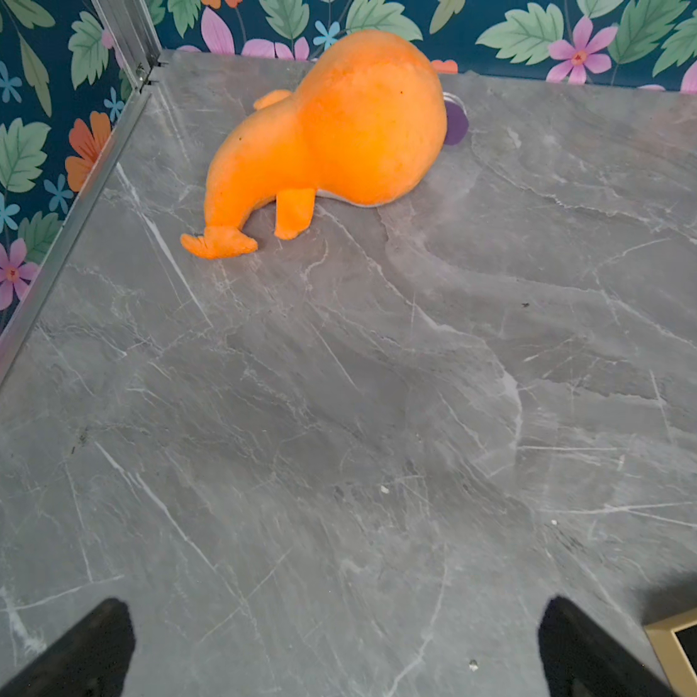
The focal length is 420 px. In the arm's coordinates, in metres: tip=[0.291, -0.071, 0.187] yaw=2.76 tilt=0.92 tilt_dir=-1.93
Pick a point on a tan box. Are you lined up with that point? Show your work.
Tan box: at (663, 633)
Where the gripper would land if lowered straight down: (353, 605)
Offset right in the picture ≈ 0.169 m
Offset up in the picture ≈ -0.013 m
Picture right, in the arm's axes = (cos(yaw), sin(yaw)) = (cos(2.76), sin(2.76)) = (-0.928, 0.372)
Picture up, in the arm's axes = (-sin(yaw), cos(yaw)) = (-0.372, -0.928)
Move = offset right × picture right + offset up × picture up = 0.169 × (-0.928, 0.372) + (-0.013) × (-0.372, -0.928) = (-0.152, 0.075) m
Target = tip + move = (0.291, -0.071) + (-0.152, 0.075) = (0.139, 0.004) m
Distance to move = √((-0.152)² + 0.075²) = 0.169 m
Lined up (within 0.02 m)? 0.169 ≥ 0.02, so no
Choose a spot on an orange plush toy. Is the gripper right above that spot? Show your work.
Orange plush toy: at (345, 139)
Where the gripper would land if lowered straight down: (353, 605)
Offset right in the picture ≈ -0.003 m
Offset up in the picture ≈ 0.280 m
Picture right, in the arm's axes = (cos(yaw), sin(yaw)) = (cos(2.76), sin(2.76)) = (-0.928, 0.372)
Picture up, in the arm's axes = (-sin(yaw), cos(yaw)) = (-0.372, -0.928)
Move = offset right × picture right + offset up × picture up = -0.003 × (-0.928, 0.372) + 0.280 × (-0.372, -0.928) = (-0.101, -0.261) m
Target = tip + move = (0.291, -0.071) + (-0.101, -0.261) = (0.190, -0.332) m
Distance to move = √((-0.101)² + (-0.261)²) = 0.280 m
Lined up (within 0.02 m)? 0.280 ≥ 0.02, so no
